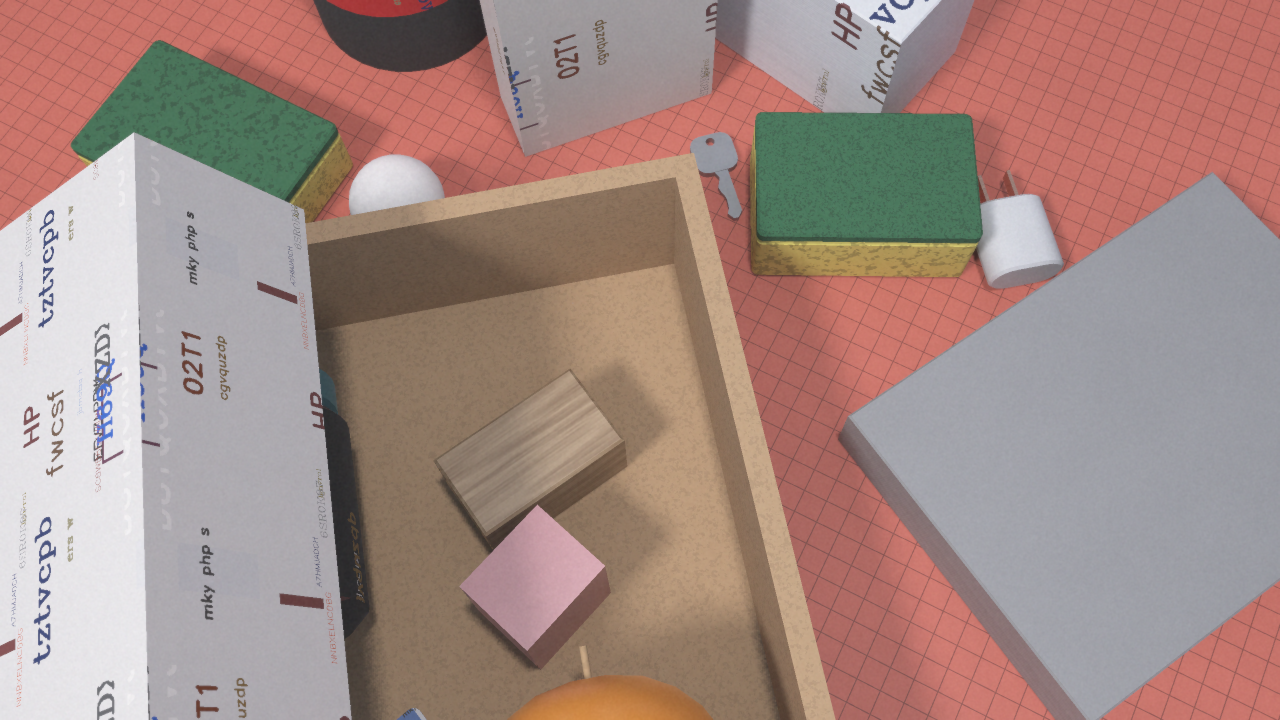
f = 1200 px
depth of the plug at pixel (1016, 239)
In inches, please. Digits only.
19.4

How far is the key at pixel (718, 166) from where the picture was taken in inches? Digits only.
20.8

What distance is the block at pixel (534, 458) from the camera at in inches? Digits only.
17.4

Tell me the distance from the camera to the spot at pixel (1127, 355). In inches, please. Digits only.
18.2

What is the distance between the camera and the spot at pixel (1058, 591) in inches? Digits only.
16.9

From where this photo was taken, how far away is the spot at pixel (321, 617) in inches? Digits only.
12.6

